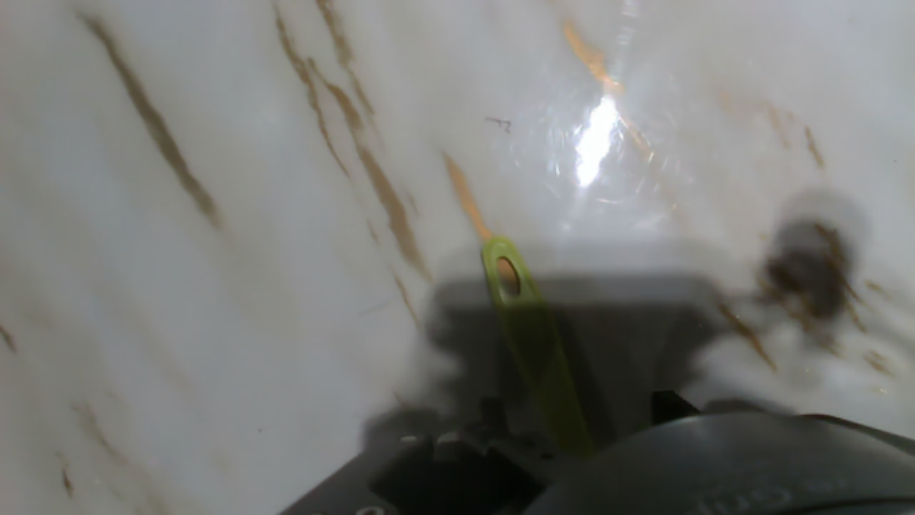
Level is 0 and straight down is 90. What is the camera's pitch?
83 degrees
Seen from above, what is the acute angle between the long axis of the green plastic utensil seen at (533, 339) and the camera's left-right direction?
70 degrees
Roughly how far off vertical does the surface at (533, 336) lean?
90 degrees
